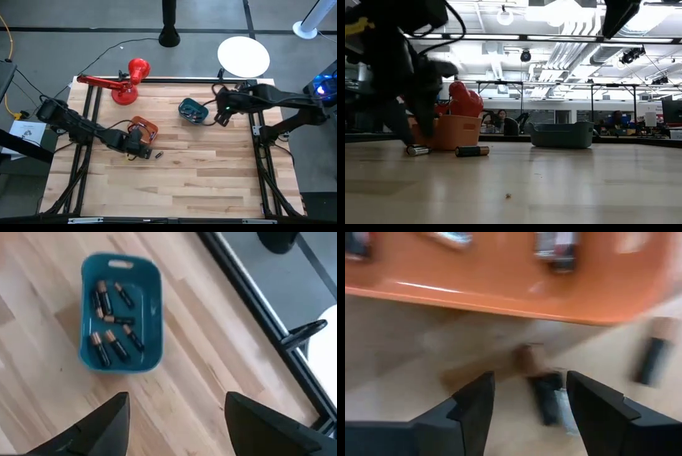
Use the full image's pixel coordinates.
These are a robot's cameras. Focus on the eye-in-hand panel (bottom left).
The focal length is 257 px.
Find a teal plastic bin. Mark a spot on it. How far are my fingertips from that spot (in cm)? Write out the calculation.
Where the fingertips would meet: pixel (180, 402), depth ≈ 10.9 cm
Teal plastic bin: pixel (120, 311), depth ≈ 38.0 cm
Ahead = object depth - fingertip depth = 38.0 - 10.9 = 27.1 cm
Right of the fingertips ≈ -6.3 cm
Down from the fingertips ≈ -9.1 cm
Total distance = √(ahead² + right² + down²) = √(27.1² + (-6.3)² + (-9.1)²) = 29.3 cm
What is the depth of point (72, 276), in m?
0.375
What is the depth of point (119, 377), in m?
0.367
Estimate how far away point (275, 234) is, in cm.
152.3
